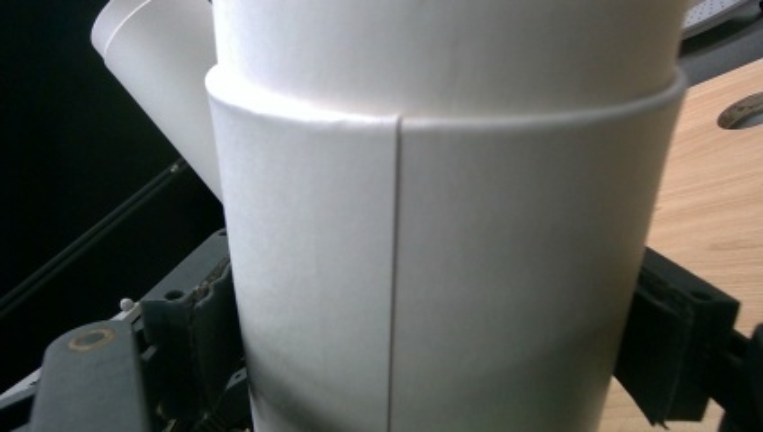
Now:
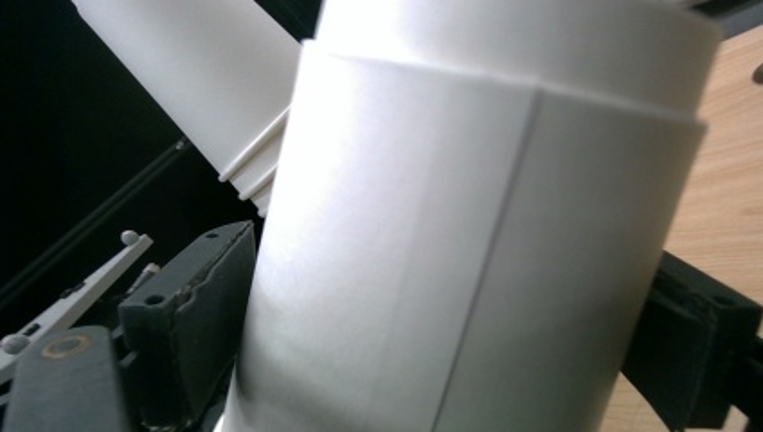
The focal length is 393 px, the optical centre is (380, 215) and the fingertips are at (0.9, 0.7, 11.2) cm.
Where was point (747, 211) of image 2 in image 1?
[714, 247]
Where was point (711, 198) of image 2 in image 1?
[680, 234]
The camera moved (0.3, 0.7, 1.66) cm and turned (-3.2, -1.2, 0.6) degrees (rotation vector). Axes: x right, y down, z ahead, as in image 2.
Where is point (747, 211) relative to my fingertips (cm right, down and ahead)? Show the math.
Match in image 1: (714, 247)
Lens distortion: small
Without the rotation = (714, 247) rotated by (3.2, 1.2, -0.6) degrees = (728, 222)
Parallax in x = 728 − 747 = -19 px
Pixels from centre = 728 − 380 = 348 px
Depth = (focal length × move right − pixels from centre × move ahead) / parallax = (393 × 0.3 − 348 × 1.66) / (-19) = (117.9 − 577.68) / (-19) = -459.78 / (-19) = 24.2 cm
Right of the camera ≈ 22.9 cm
Down from the camera ≈ -0.3 cm
Offset = (right, down, depth) − fingertips = (22.9, -0.3, 24.2) − (0.9, 0.7, 11.2) = (22.0, -1.0, 13.0) cm
Between the fingers? no
